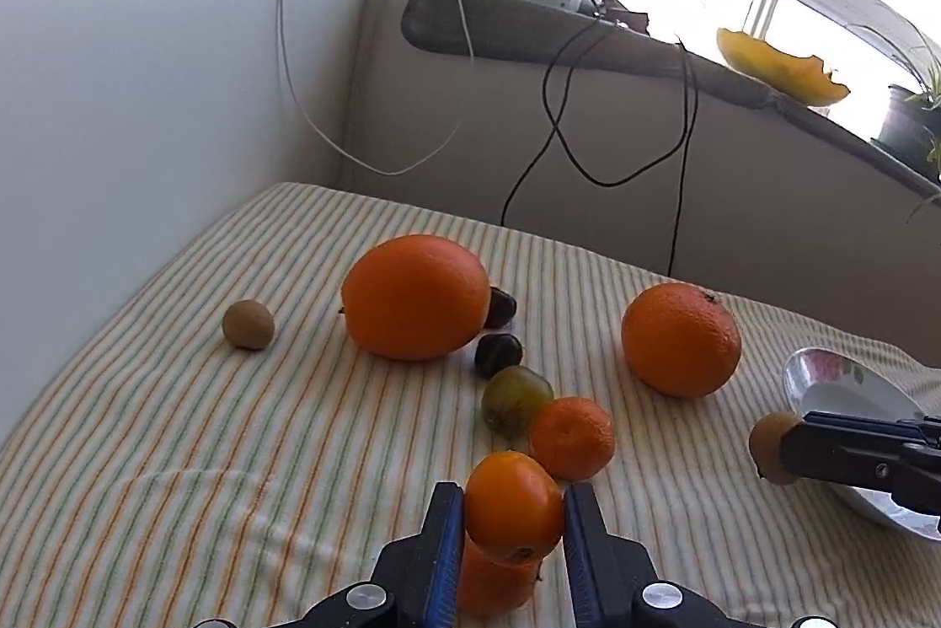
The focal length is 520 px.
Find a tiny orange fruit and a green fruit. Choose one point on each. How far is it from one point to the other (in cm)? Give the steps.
Tiny orange fruit: at (573, 430), depth ≈ 21.9 cm
Green fruit: at (516, 392), depth ≈ 23.7 cm
Gap in the image plane ≈ 2.8 cm
Depth gap = 23.7 - 21.9 = 1.8 cm
Straight-line distance = √(gap in the image plane² + depth gap²) = √(2.8² + 1.8²) = 3.3 cm
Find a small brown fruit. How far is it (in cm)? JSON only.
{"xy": [250, 327], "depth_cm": 23.6}
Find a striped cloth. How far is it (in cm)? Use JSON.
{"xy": [184, 480], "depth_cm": 17.4}
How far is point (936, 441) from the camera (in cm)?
15.1
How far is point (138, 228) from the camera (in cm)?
23.5
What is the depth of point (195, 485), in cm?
17.4
